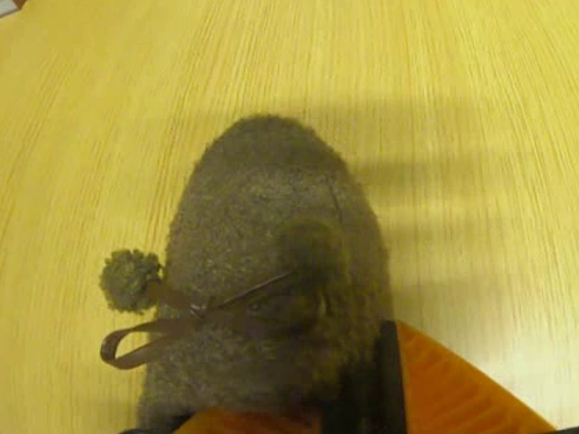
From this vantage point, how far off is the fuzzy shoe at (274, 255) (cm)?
13.8cm.
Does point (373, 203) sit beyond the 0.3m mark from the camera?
No.
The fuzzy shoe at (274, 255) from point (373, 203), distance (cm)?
8.8cm.
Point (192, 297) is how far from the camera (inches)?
5.4in.
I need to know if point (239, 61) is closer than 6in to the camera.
No.
